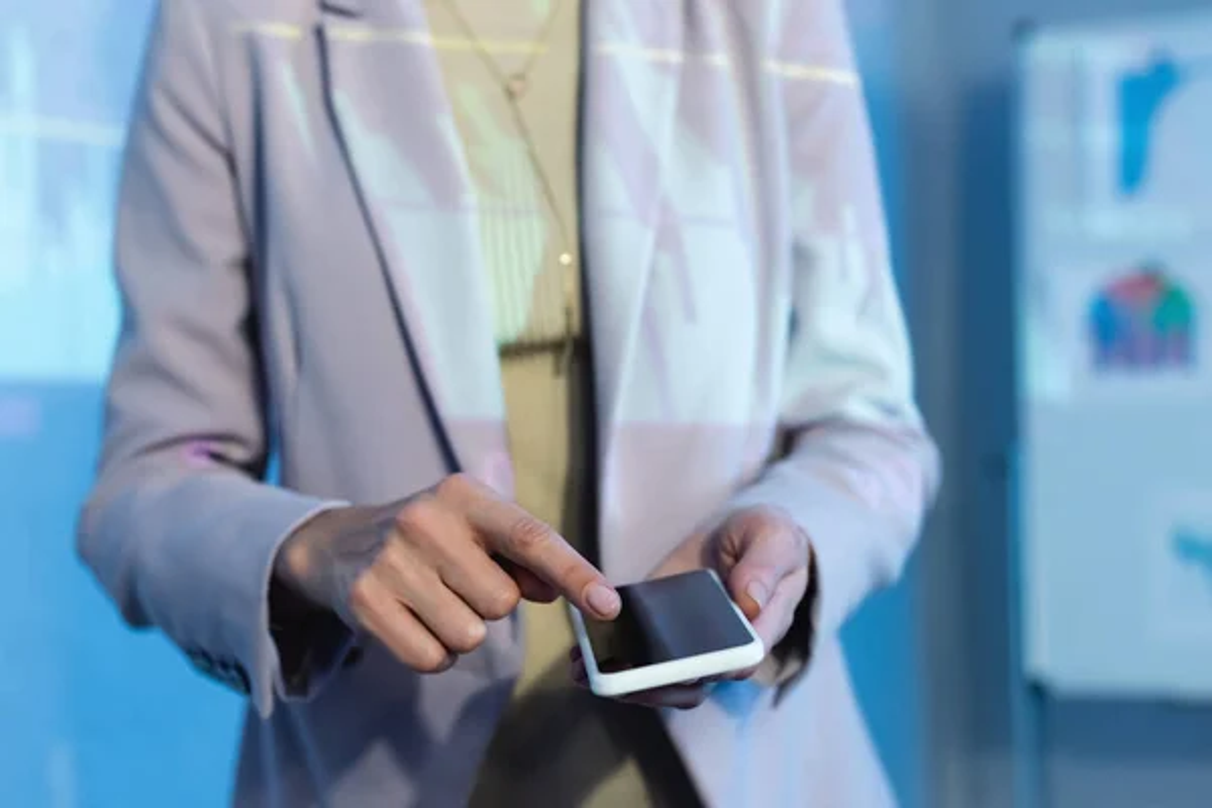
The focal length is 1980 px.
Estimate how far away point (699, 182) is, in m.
1.129
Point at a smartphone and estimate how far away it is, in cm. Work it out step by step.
Location: (667, 635)
Opposite edges: (582, 651), (748, 621)
Size in the image = sqrt((748 - 582)**2 + (651 - 621)**2) = 169 px
Physical size ~ 7.8 cm
Distance = focal length * physical size / size in the image = 1980 * 7.8 / 169 = 91.4 cm
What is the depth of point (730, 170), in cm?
113.2
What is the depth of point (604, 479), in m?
1.066
